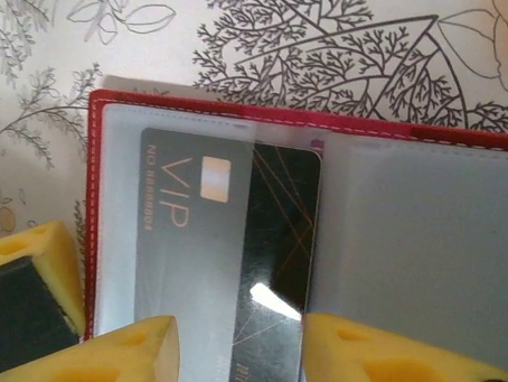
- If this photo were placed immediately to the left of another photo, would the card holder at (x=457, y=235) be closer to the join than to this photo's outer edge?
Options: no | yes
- yes
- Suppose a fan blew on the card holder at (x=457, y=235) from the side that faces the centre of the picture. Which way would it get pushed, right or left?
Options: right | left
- right
